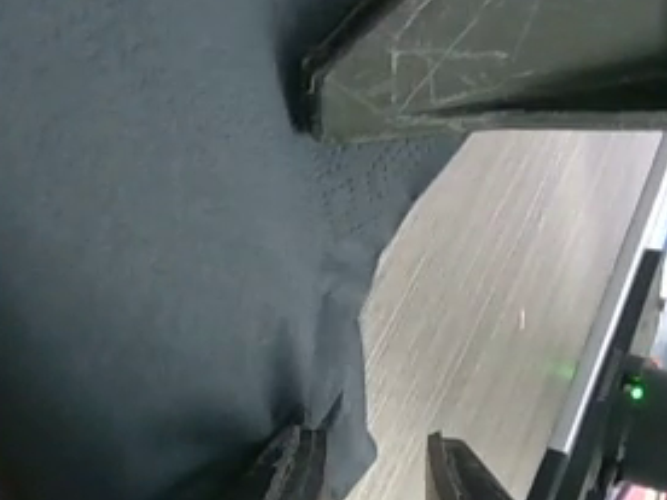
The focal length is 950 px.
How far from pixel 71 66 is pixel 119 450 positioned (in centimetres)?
4.5

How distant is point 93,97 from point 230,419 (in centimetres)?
5.0

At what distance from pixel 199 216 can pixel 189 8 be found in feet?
0.084

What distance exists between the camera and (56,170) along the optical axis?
10.4 centimetres

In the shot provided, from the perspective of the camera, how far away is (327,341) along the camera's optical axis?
0.530ft

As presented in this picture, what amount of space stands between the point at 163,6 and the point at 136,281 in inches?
1.29

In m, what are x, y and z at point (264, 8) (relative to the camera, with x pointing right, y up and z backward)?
(-0.009, 0.033, -0.134)

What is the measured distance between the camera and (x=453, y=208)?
8.94 inches

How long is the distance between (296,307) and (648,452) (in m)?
0.353

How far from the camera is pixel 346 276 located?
0.550 ft

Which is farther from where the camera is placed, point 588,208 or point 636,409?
point 636,409

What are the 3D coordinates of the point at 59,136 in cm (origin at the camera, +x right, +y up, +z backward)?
(-2.9, 1.2, -10.4)

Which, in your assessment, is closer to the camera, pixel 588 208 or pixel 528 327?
pixel 528 327

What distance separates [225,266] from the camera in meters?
0.130

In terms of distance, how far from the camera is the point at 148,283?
11.8 centimetres

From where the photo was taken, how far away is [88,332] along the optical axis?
109 millimetres

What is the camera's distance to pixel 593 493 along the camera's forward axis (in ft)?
1.458

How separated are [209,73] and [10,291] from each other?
4.1cm

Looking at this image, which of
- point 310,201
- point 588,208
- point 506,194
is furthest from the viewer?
point 588,208

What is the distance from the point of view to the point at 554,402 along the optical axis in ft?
1.262

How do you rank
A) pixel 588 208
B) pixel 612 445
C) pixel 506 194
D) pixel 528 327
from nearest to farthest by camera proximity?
pixel 506 194, pixel 528 327, pixel 588 208, pixel 612 445

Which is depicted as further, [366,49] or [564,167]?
[564,167]

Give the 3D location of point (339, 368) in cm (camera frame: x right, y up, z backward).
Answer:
(0.1, -2.1, -16.7)
